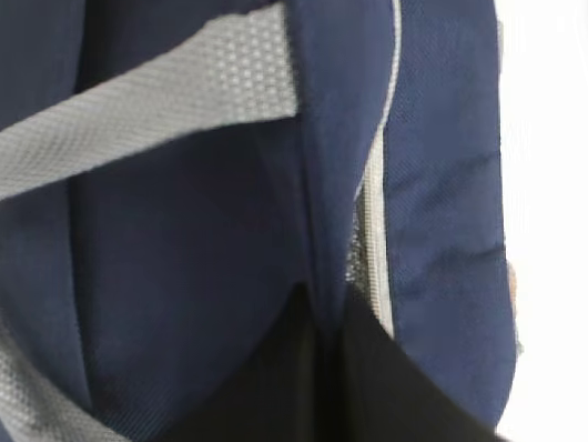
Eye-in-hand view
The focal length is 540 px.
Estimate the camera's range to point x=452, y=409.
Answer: 73 millimetres.
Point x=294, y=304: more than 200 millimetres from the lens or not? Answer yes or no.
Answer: No.
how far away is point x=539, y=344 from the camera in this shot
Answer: 460 millimetres.
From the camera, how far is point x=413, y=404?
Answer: 73 millimetres.
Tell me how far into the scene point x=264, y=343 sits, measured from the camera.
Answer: 91 millimetres.
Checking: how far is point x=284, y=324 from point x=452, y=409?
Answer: 34 millimetres.
